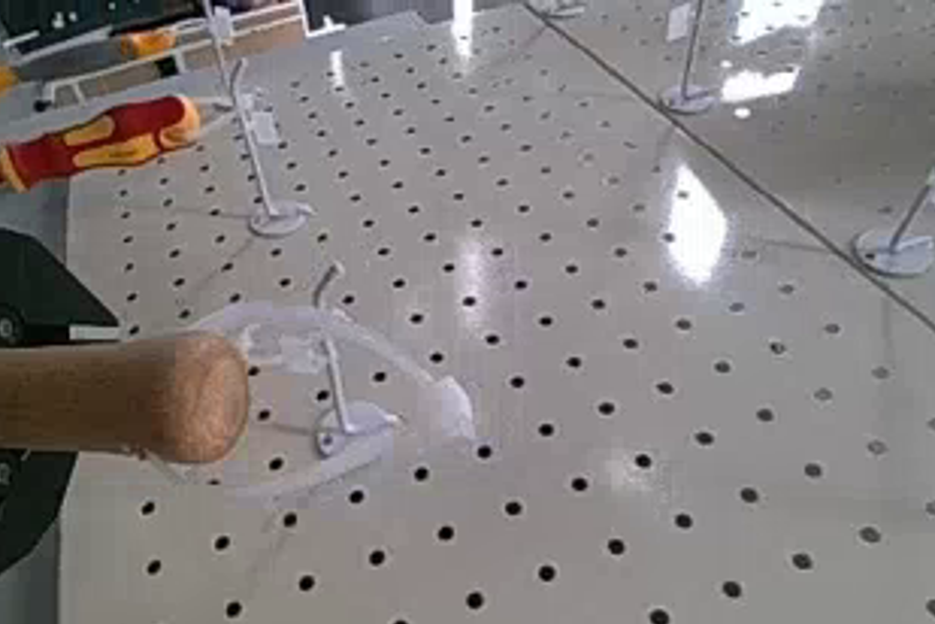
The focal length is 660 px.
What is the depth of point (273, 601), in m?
0.250
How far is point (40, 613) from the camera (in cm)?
28.9
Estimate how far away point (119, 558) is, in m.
0.270
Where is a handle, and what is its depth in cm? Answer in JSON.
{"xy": [137, 128], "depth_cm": 32.9}
